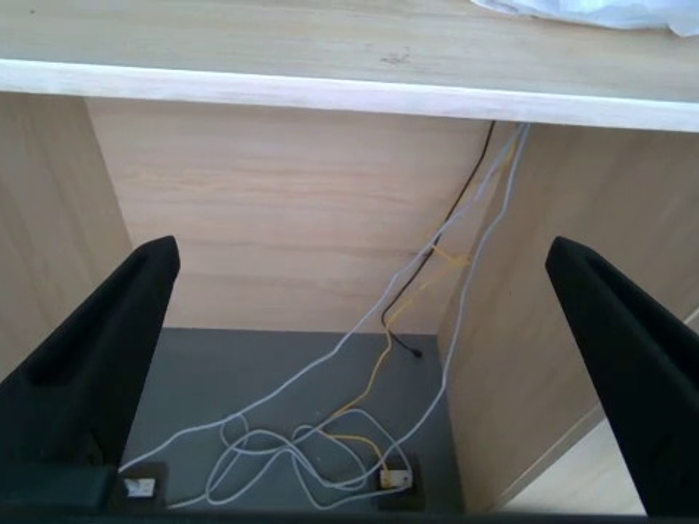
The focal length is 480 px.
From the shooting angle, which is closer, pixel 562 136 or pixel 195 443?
pixel 562 136

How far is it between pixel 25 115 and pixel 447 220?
74.3 centimetres

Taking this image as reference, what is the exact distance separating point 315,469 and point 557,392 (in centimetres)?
57.9

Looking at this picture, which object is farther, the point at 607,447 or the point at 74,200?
the point at 74,200

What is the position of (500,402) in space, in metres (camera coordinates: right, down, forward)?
(0.279, 0.261, 0.916)

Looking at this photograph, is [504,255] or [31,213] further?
[504,255]

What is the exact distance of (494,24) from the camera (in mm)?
348

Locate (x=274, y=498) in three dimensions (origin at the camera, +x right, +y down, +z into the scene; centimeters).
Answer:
(-16.0, 50.6, 103.7)

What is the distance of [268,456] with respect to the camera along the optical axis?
1.085 meters

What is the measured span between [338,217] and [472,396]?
18.62 inches

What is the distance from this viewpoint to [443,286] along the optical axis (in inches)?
46.19

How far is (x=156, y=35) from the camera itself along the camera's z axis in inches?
11.64

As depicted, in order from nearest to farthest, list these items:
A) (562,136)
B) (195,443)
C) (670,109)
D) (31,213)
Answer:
(670,109) < (31,213) < (562,136) < (195,443)

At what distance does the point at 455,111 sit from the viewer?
273mm

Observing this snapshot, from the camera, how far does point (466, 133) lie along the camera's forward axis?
0.881 m

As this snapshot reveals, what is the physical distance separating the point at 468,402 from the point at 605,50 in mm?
884

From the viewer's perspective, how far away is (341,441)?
1.120 meters

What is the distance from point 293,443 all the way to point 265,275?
1.270 ft

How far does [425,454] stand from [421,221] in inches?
20.99

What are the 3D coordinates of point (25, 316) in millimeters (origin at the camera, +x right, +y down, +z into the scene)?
(-449, 76, 664)

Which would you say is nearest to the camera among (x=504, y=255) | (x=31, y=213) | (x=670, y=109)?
(x=670, y=109)

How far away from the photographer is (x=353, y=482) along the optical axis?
3.501ft

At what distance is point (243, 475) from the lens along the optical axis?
105.7 cm
